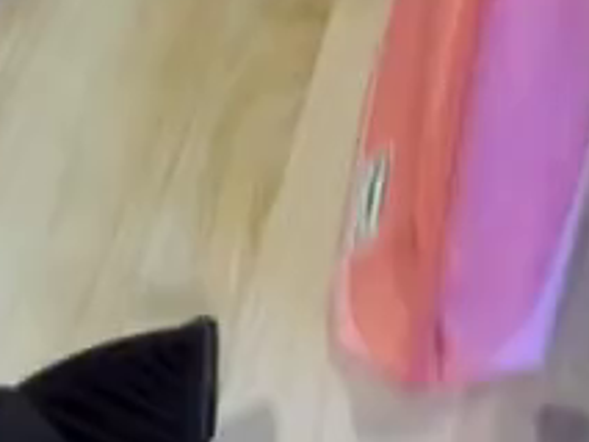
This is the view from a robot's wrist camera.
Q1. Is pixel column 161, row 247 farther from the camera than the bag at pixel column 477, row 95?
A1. Yes.

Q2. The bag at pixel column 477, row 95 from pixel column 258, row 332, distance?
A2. About 12.9 centimetres.

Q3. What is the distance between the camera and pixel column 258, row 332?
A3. About 39.7 centimetres.

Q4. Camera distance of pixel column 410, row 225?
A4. About 31.0 centimetres.

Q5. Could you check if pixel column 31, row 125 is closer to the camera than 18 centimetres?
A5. No.

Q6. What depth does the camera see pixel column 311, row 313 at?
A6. About 39.8 centimetres.

